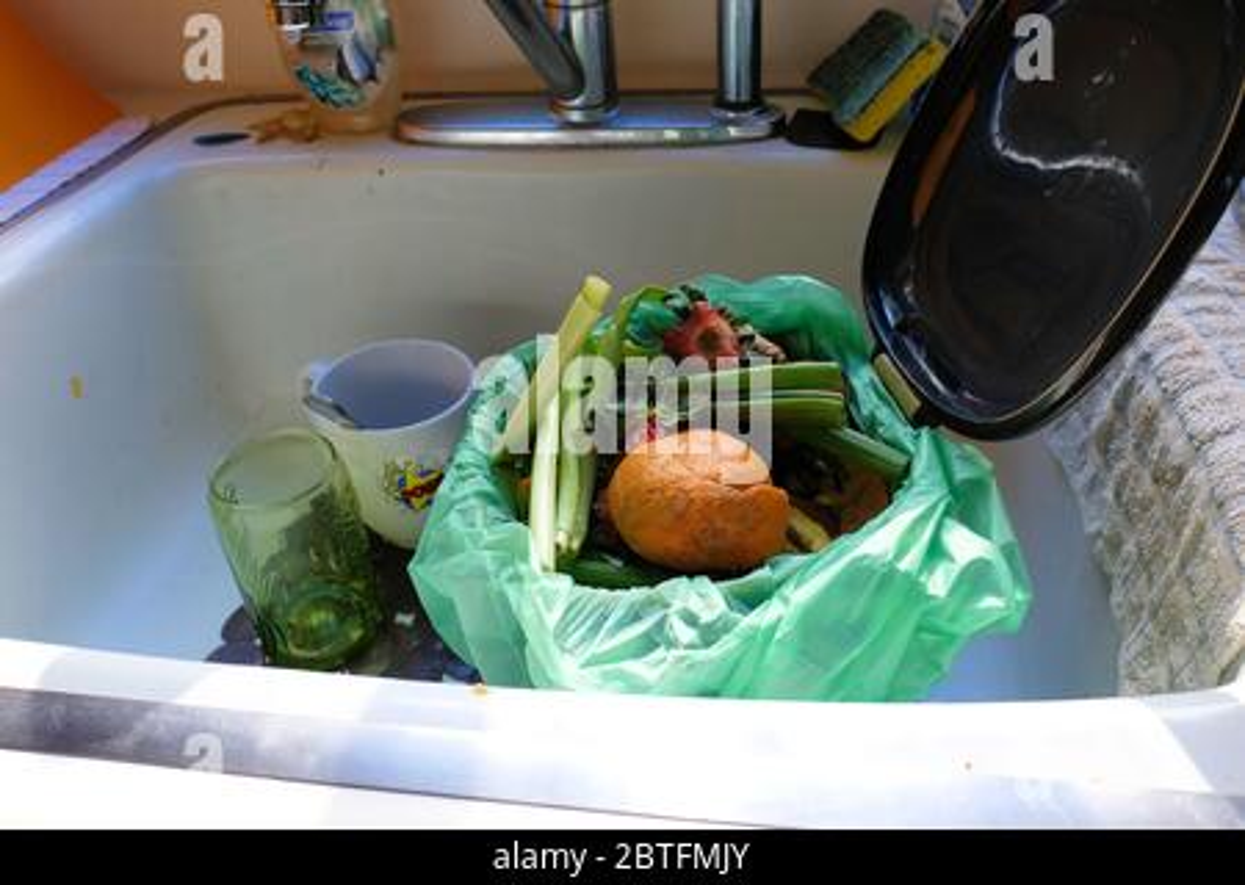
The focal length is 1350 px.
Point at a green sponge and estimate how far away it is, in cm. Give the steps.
Location: (875, 73)
Endpoints: (831, 114), (919, 31)
Span in the image = sqrt((919 - 831)^2 + (114 - 31)^2) = 121 px
Physical span ≈ 7.2 cm
Distance = focal length * physical span / span in the image = 1350 * 7.2 / 121 = 80.3 cm
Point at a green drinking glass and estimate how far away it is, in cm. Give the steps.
Location: (297, 548)
Endpoints: (261, 438), (336, 667)
Span in the image = sqrt((336 - 261)^2 + (667 - 438)^2) = 241 px
Physical span ≈ 13.3 cm
Distance = focal length * physical span / span in the image = 1350 * 13.3 / 241 = 74.5 cm
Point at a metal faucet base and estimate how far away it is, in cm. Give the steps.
Location: (601, 134)
Endpoints: (399, 125), (781, 123)
Span in the image = sqrt((781 - 399)^2 + (125 - 123)^2) = 382 px
Physical span ≈ 24.1 cm
Distance = focal length * physical span / span in the image = 1350 * 24.1 / 382 = 85.2 cm
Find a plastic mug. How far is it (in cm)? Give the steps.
Location: (394, 424)
Endpoints: (391, 341), (399, 546)
Span in the image = sqrt((399 - 391)^2 + (546 - 341)^2) = 205 px
Physical span ≈ 12.1 cm
Distance = focal length * physical span / span in the image = 1350 * 12.1 / 205 = 79.7 cm
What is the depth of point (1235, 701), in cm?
50.5
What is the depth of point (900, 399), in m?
0.721
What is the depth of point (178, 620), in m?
0.796
